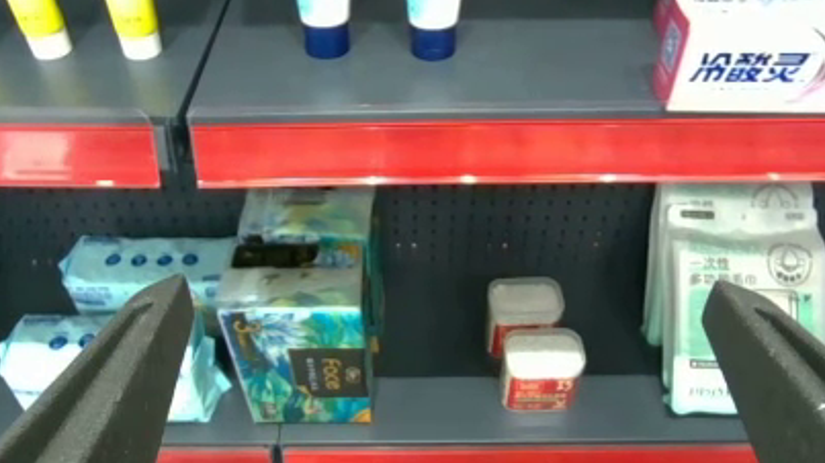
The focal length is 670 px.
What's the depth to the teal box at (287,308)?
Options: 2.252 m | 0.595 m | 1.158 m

0.595 m

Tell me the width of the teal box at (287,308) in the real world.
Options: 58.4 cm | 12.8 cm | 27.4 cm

12.8 cm

